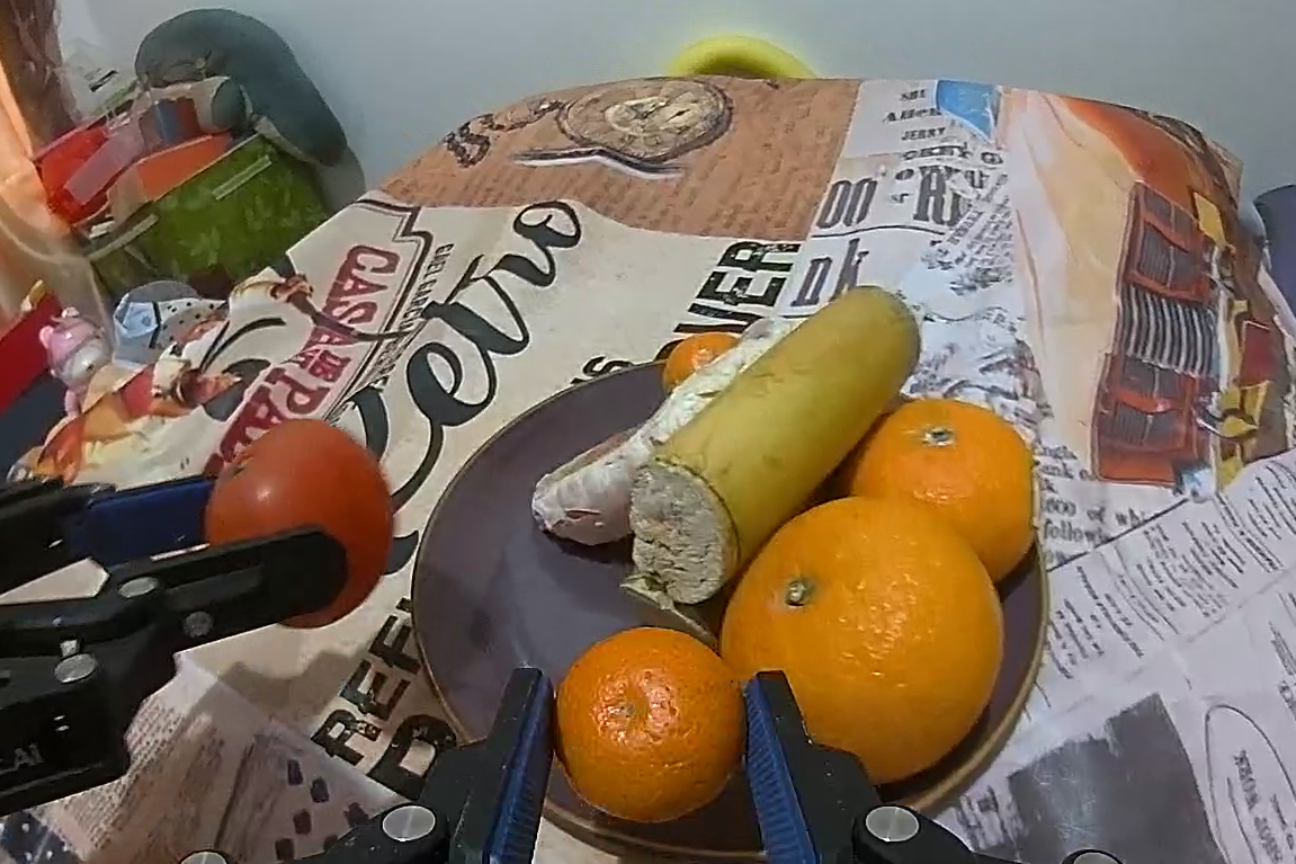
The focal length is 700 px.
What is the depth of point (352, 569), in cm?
14.4
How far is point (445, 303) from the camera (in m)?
0.365
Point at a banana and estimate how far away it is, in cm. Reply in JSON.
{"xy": [781, 442], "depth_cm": 16.2}
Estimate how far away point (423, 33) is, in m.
1.092
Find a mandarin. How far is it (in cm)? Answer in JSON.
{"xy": [649, 738], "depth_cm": 10.5}
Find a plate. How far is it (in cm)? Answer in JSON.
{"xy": [481, 589], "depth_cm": 21.3}
